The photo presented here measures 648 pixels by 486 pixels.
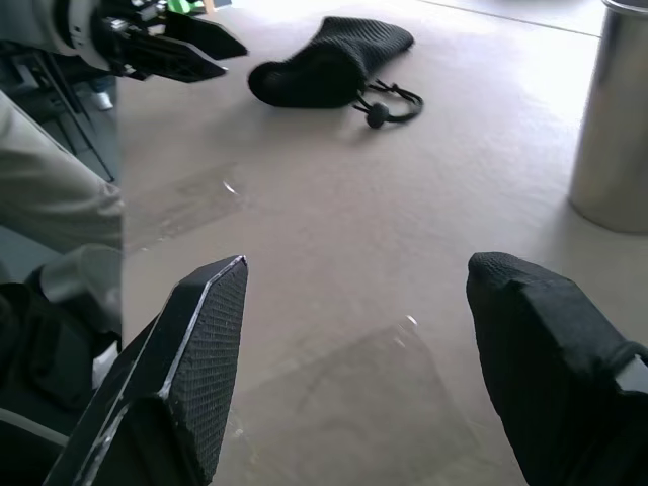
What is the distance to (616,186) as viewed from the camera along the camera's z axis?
0.17 m

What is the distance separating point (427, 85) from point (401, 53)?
0.09 metres

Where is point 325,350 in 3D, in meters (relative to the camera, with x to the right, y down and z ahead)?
(0.003, 0.039, 0.151)

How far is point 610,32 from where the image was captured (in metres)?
0.15

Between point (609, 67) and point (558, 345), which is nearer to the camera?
point (558, 345)

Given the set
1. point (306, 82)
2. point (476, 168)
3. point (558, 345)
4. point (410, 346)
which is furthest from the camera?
point (306, 82)

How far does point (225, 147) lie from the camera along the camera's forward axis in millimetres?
287

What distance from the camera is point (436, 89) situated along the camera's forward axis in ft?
1.01

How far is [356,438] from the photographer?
125 mm

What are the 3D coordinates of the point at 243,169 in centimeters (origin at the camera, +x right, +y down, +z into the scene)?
(-4.9, -4.9, 26.1)

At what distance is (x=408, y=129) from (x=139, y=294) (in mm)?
192

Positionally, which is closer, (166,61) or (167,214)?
(167,214)

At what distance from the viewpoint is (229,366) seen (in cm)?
8.2

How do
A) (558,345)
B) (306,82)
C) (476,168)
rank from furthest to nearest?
1. (306,82)
2. (476,168)
3. (558,345)

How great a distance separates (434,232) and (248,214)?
0.330ft

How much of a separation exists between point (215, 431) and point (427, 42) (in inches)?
16.33

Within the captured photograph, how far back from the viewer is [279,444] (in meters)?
0.13

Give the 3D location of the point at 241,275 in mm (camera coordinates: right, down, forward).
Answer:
(-19, 8, 101)

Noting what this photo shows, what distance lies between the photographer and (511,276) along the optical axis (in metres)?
0.08

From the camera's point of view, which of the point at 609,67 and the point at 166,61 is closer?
the point at 609,67

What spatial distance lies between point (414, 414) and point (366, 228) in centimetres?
9.5

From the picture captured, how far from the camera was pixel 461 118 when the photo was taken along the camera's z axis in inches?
10.53

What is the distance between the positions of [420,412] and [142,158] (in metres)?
0.26
